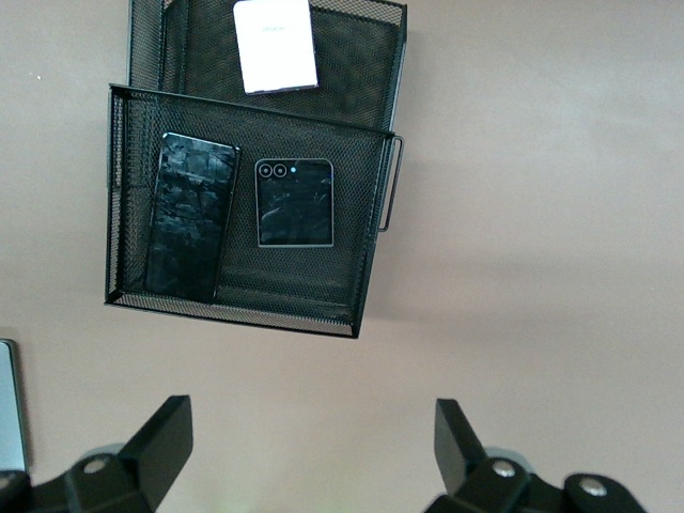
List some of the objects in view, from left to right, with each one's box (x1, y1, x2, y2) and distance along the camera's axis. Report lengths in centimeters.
- black mesh tray: [106, 86, 397, 337]; 51.1 cm
- black mesh tray: [129, 0, 407, 130]; 47.7 cm
- black smartphone: [145, 133, 239, 302]; 38.2 cm
- white rectangular device: [233, 0, 318, 94]; 40.1 cm
- black smartphone: [254, 158, 335, 248]; 38.3 cm

